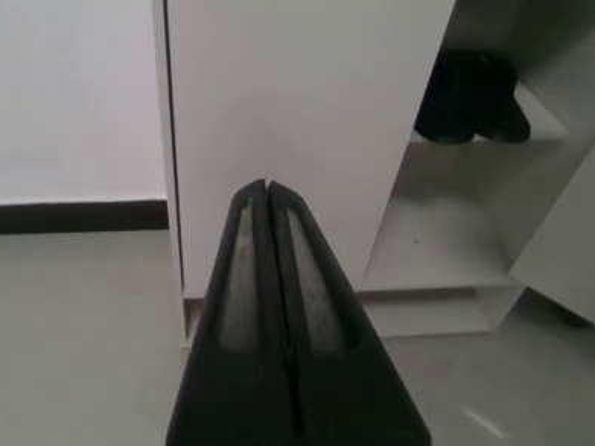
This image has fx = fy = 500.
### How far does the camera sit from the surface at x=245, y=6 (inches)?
Around 17.0 inches.

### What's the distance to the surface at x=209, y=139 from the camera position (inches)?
It's about 20.5 inches away.

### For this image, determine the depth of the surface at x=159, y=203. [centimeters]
I'd say 94.6 centimeters.

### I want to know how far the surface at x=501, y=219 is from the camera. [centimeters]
Roughly 88.9 centimeters from the viewpoint.

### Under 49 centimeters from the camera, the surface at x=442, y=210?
No

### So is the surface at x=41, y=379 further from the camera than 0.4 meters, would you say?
Yes

